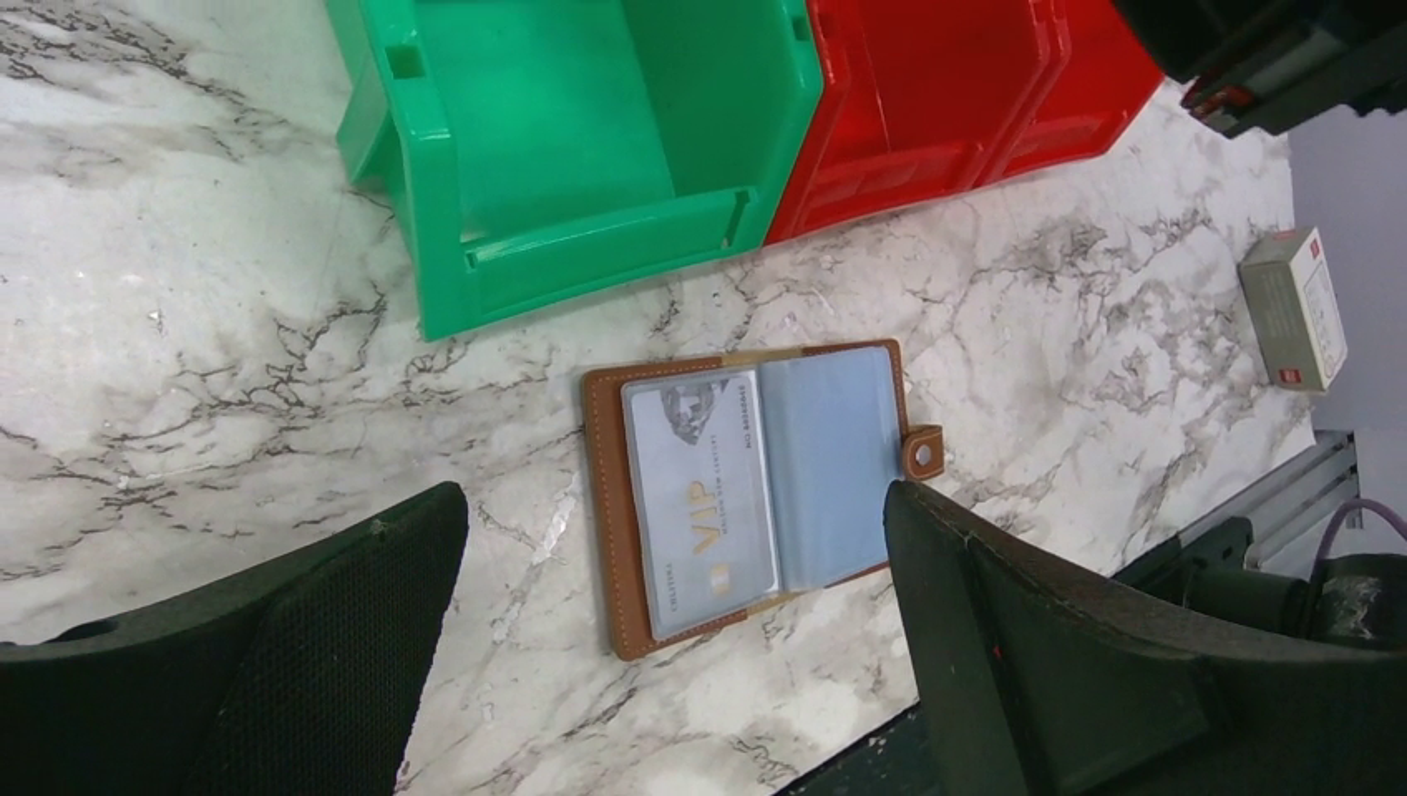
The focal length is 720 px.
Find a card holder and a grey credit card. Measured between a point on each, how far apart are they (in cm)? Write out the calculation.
Card holder: pixel (833, 413), depth ≈ 29.7 cm
Grey credit card: pixel (691, 413), depth ≈ 26.9 cm
Offset across the image ≈ 5.8 cm
Depth offset = 29.7 − 26.9 = 2.8 cm
Straight-line distance = √(offset across the image² + depth offset²) = √(5.8² + 2.8²) = 6.4 cm
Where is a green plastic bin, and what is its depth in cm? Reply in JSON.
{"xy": [573, 131], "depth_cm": 24.8}
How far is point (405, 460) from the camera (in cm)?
22.2
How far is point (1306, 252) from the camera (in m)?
0.522
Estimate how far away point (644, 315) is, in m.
0.266
